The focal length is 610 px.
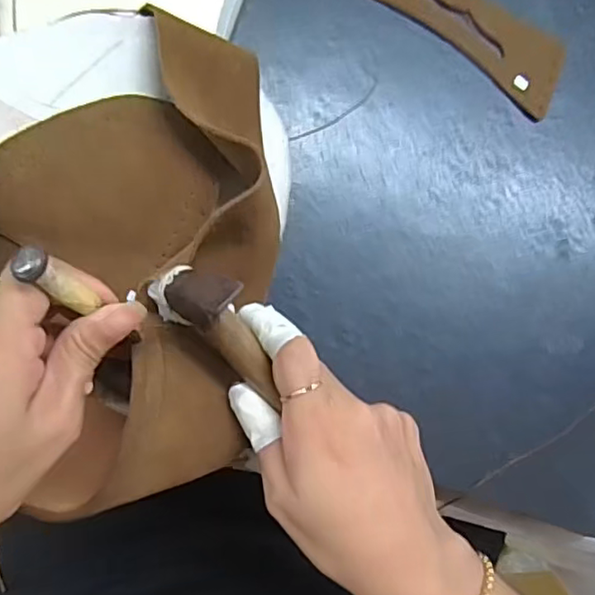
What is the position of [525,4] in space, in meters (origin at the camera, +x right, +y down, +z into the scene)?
(0.125, -0.158, 0.367)

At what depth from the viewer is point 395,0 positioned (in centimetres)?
35.4

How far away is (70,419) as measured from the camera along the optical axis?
23.3 centimetres

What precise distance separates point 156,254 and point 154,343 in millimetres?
49

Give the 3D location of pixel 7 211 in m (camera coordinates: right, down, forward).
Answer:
(-0.130, -0.036, 0.273)

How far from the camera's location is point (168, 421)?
0.270m

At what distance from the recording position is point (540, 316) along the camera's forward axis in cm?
35.9

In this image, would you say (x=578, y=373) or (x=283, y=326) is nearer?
(x=283, y=326)

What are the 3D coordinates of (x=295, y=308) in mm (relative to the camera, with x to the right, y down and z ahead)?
(-2, 9, 333)

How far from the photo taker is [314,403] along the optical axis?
26.2cm

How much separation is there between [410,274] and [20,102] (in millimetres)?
214

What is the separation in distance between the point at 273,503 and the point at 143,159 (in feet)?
0.571

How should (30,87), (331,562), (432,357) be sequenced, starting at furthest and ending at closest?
(432,357) → (30,87) → (331,562)

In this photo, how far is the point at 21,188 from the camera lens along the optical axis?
0.274m

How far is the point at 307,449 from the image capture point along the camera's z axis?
25.9cm

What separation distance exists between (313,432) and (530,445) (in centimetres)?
15.5

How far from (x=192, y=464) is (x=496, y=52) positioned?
0.278 meters

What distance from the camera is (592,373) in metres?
0.359

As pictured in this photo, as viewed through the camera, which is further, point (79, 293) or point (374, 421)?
point (374, 421)

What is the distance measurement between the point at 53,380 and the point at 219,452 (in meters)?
0.094

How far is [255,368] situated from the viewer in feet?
0.896

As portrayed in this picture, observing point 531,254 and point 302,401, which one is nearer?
point 302,401

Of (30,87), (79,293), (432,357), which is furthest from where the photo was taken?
(432,357)
